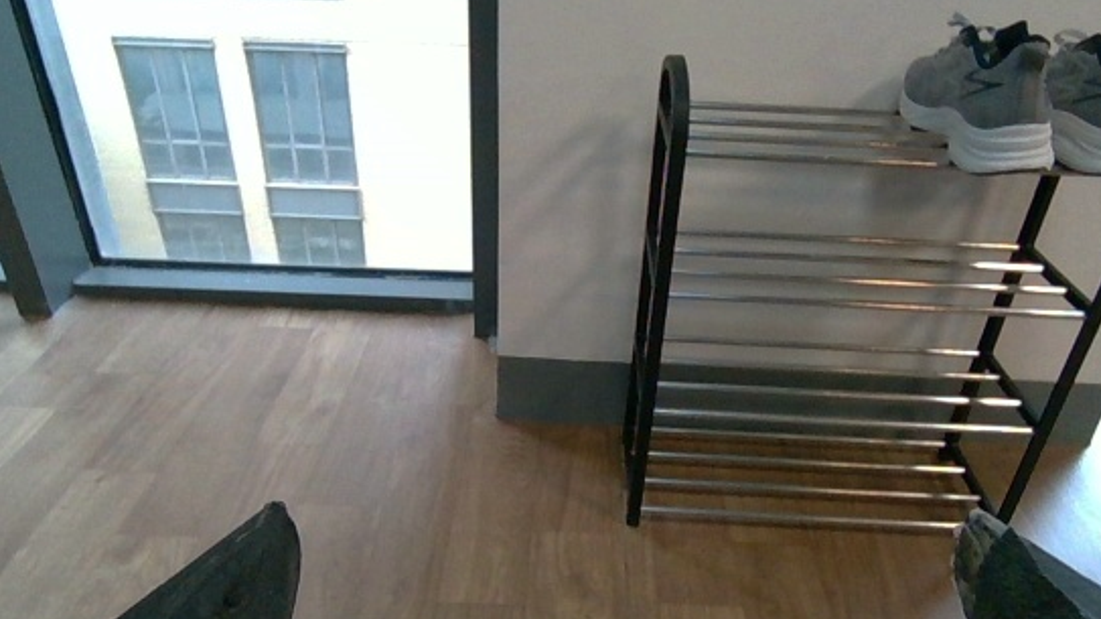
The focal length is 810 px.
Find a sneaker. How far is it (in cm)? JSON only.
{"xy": [978, 92], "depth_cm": 65.2}
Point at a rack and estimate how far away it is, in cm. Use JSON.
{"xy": [716, 457], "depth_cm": 102.9}
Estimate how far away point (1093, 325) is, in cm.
77.7
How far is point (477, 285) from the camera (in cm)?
122.3
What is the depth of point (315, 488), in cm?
98.6
